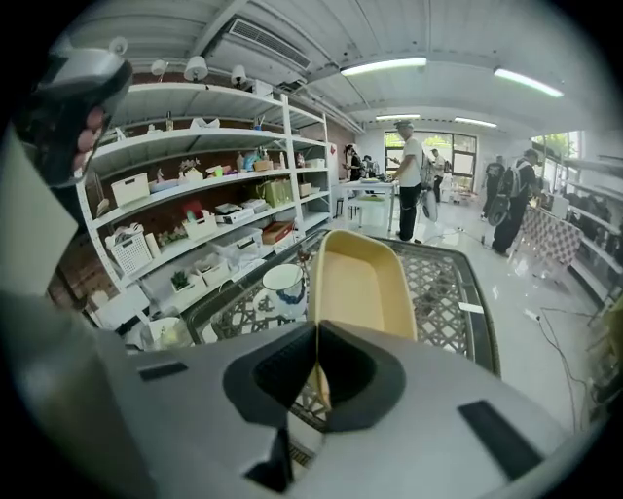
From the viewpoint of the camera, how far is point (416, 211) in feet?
5.030

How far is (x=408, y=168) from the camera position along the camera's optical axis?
1.343m

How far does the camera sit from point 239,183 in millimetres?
1721

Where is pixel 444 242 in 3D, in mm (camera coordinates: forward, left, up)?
(1720, -1827, 78)

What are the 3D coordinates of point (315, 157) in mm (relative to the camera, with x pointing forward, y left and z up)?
(2420, 21, 1638)

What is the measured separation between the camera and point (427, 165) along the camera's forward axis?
1245 mm

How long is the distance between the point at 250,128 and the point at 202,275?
203.7 centimetres

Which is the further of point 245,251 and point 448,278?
point 245,251

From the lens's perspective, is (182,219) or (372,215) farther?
(372,215)

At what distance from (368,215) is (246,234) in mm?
2518

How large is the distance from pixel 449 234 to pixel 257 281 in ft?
9.138

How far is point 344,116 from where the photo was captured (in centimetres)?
304.4

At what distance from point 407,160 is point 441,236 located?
1.342 meters

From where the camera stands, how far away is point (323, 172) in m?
2.454

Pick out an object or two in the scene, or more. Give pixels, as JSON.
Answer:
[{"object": "yellow container", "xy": [360, 284]}]

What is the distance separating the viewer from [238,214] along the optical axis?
3.936 feet

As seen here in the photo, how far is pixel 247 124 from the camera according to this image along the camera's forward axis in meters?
1.591

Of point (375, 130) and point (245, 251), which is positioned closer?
point (245, 251)
